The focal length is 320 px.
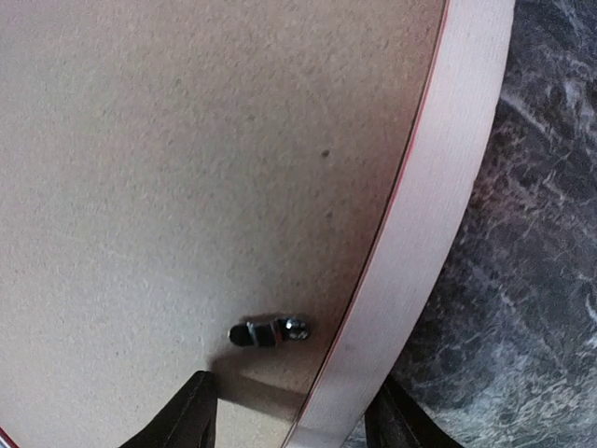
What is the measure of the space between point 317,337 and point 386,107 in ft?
0.21

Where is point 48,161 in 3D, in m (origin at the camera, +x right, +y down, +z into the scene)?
(-0.094, -0.025, 0.098)

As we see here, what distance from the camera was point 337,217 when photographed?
0.08 meters

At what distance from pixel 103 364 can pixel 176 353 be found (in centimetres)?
4.0

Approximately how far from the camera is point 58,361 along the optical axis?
11.0 cm

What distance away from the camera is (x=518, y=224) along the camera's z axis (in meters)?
0.08

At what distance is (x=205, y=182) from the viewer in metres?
0.09

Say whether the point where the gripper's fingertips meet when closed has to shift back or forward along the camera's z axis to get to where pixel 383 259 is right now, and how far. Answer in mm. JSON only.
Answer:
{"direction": "back", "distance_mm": 18}

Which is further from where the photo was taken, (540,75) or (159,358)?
(159,358)

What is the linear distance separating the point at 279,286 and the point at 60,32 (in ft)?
0.44

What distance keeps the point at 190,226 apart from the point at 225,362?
0.145 feet

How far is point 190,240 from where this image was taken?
9.0 cm

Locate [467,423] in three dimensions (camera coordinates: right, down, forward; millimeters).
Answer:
(66, 73, 90)

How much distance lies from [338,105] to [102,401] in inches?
5.78

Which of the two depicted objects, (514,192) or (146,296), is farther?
(146,296)

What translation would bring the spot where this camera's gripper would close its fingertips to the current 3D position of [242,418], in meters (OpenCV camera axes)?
(-0.017, 0.015, 0.002)

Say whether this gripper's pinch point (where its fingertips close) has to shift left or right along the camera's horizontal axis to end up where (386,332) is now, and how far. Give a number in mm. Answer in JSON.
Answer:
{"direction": "right", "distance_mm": 25}

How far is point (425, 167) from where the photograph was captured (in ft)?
0.23

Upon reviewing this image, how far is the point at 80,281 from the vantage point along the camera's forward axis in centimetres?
10.0

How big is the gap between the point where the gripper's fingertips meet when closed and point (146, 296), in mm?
55

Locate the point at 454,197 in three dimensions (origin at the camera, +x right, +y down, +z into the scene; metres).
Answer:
(0.040, -0.007, 0.070)

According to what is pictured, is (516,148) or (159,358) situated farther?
(159,358)

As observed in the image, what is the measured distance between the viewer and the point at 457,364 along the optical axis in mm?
87

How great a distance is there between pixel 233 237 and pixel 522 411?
0.12m

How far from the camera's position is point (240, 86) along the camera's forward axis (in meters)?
0.08
